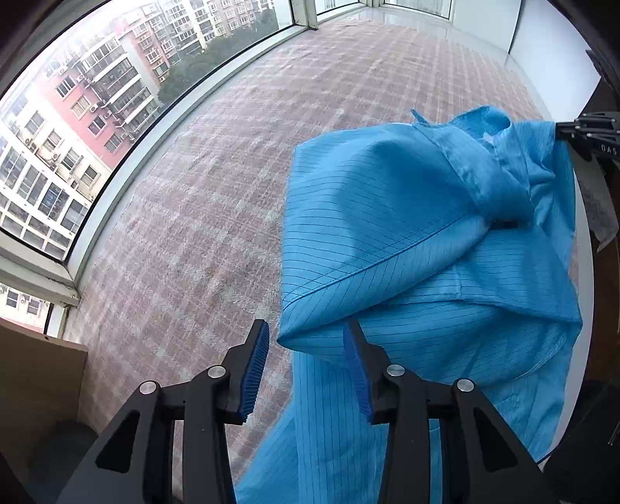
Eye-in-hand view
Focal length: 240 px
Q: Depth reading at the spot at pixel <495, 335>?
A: Roughly 12.7 centimeters from the viewpoint.
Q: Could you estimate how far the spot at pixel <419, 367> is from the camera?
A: Somewhere near 12.8 centimeters.
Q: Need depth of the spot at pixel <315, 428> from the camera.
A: Estimated at 13.1 centimeters.
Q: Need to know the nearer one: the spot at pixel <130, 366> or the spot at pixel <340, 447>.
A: It's the spot at pixel <340, 447>.
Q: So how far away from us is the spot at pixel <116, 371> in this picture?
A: Somewhere near 18.9 centimeters.
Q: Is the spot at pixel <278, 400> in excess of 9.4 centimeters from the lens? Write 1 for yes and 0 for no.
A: 1
